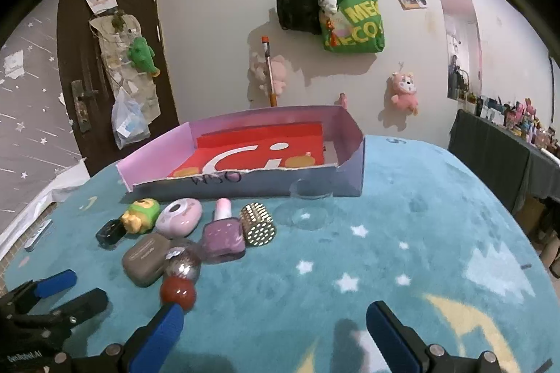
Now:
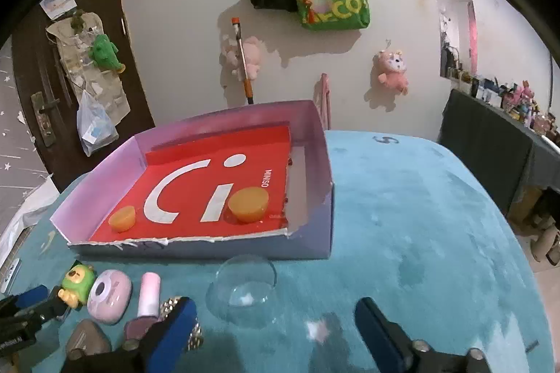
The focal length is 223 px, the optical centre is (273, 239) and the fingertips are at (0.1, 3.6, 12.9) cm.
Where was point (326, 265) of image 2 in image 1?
[359, 198]
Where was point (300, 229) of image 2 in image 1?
[344, 164]
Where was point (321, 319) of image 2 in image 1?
[361, 224]
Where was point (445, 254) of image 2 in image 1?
[442, 201]
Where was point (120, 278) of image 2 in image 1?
[195, 202]
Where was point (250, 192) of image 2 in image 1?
[301, 157]
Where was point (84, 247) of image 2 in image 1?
[153, 186]
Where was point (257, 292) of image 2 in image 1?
[312, 211]
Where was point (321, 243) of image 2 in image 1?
[356, 182]
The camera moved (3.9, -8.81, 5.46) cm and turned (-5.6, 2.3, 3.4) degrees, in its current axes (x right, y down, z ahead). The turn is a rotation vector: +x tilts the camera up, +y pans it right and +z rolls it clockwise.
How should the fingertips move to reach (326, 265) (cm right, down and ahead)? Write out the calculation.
Same point in image 1: (359, 198)
Lens distortion: small
With the camera's turn undone = (359, 198) rotated by (5.6, -2.3, -3.4) degrees = (348, 171)
Shift in y = 171 − 265 = -94 px
Pixels from centre = 171 − 239 = -68 px
Depth = (focal length × move down − pixels from centre × move ahead) ÷ shift = (223 × (-8.81) − (-68) × 5.46) ÷ (-94) = (-1964.63 − (-371.28)) ÷ (-94) = -1593.35 ÷ (-94) = 17.0 cm
Right of the camera = (x − centre x) × depth ÷ focal length = (326 − 273) × 17.0 ÷ 223 = 4.0 cm
Down from the camera = (y − centre y) × depth ÷ focal length = (265 − 239) × 17.0 ÷ 223 = 2.0 cm
From the fingertips = (right, down, depth) − fingertips = (4.0, 2.0, 17.0) − (0.1, 3.6, 12.9) = (3.9, -1.6, 4.1) cm
Would closing now pinch that exact spot? no
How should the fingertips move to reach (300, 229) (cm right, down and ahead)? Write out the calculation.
Same point in image 1: (344, 164)
Lens distortion: too large to triangulate
Depth ≈ 13.5 cm
Right of the camera = (x − centre x) × depth ÷ focal length = (300 − 273) × 13.5 ÷ 223 = 1.6 cm
Down from the camera = (y − centre y) × depth ÷ focal length = (229 − 239) × 13.5 ÷ 223 = -0.6 cm
From the fingertips = (right, down, depth) − fingertips = (1.6, -0.6, 13.5) − (0.1, 3.6, 12.9) = (1.5, -4.2, 0.6) cm
Would closing now pinch that exact spot? no
